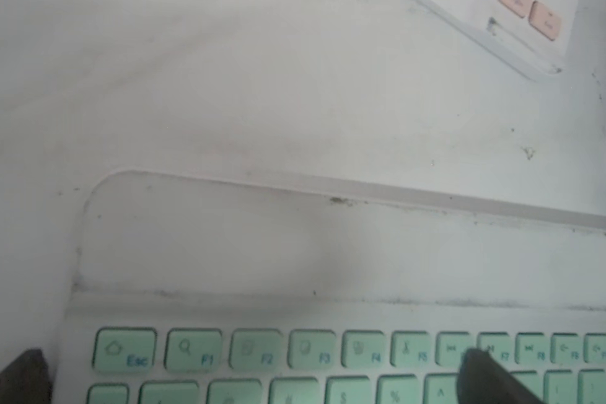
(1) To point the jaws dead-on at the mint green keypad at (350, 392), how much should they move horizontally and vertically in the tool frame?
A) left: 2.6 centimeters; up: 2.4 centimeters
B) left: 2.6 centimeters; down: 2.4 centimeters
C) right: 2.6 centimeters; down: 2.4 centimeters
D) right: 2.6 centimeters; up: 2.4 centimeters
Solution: C
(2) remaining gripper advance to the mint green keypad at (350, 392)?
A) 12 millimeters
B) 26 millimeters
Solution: A
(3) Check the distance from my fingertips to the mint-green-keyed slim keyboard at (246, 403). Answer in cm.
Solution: 1.8 centimeters
